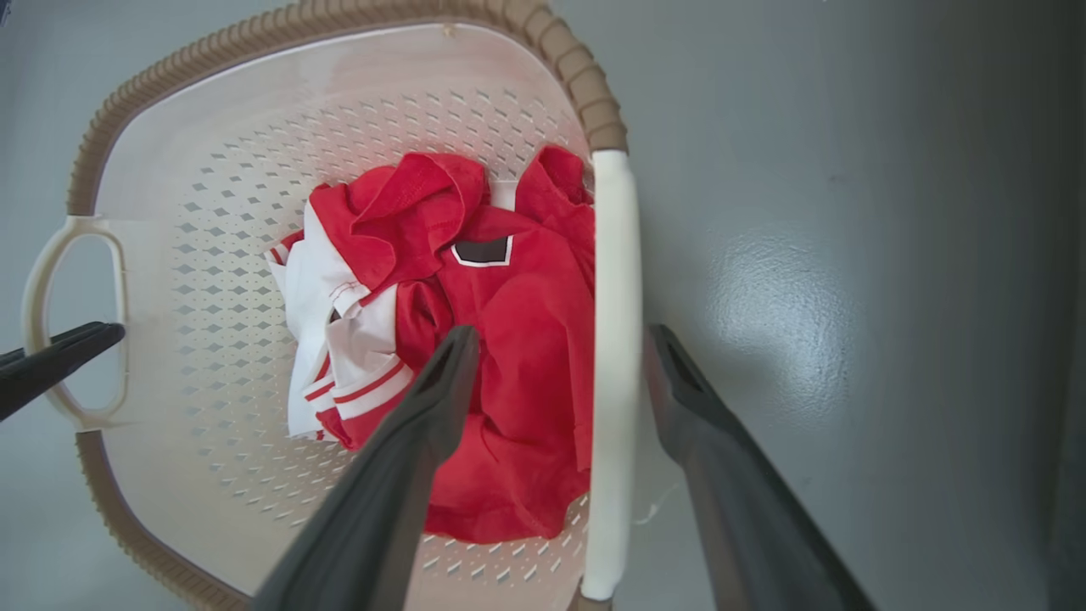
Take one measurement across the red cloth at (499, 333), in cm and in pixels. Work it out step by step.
Physical size ≈ 18.4 cm
Endpoints: (436, 154), (564, 517)
Size in the image = √((564 − 436)² + (517 − 154)²) = 385 px
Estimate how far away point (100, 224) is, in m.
0.202
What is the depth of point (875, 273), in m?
0.193
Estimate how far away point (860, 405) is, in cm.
19.6
